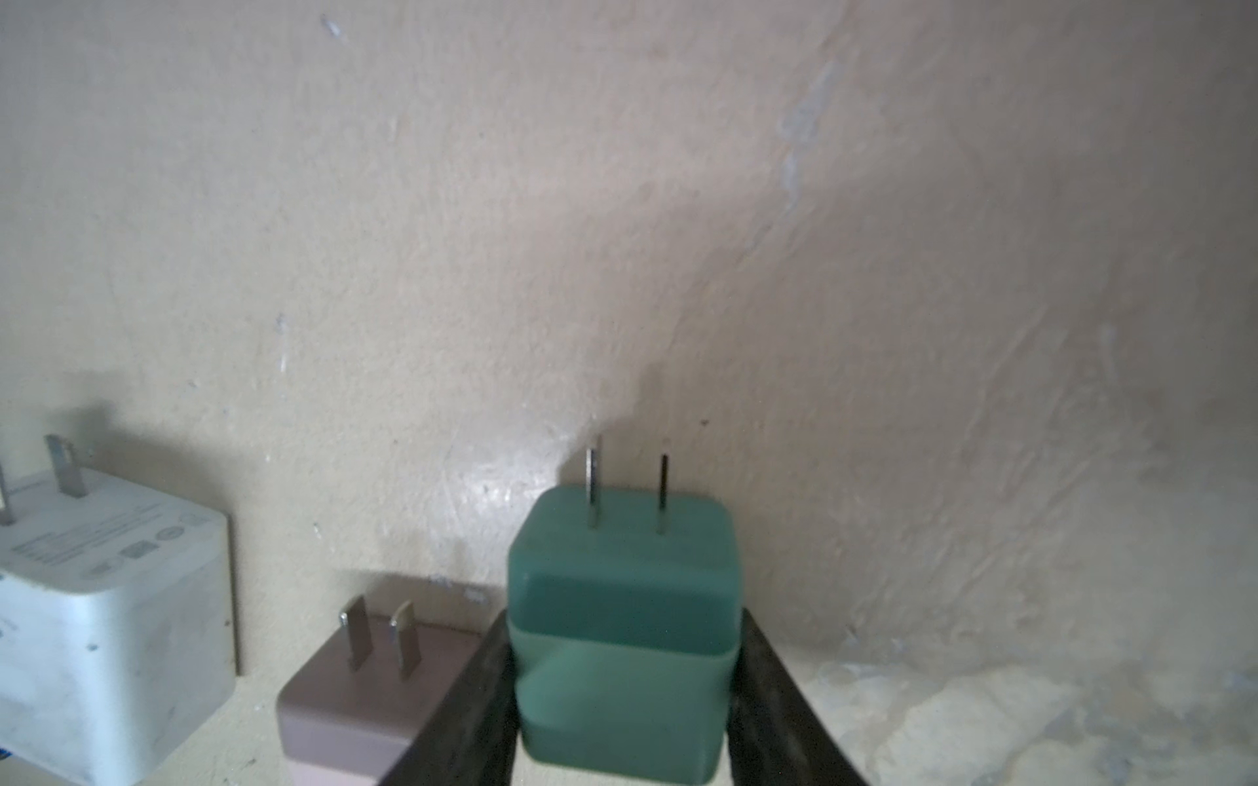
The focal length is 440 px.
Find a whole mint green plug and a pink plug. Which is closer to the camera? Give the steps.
Whole mint green plug: at (623, 680), depth ≈ 7.3 cm
Pink plug: at (354, 708), depth ≈ 9.7 cm
Depths: 7.3 < 9.7
Answer: whole mint green plug
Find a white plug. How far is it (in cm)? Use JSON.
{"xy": [102, 633], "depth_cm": 9.6}
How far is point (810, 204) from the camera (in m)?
0.08
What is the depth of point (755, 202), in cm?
8.2
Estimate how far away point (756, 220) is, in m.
0.08
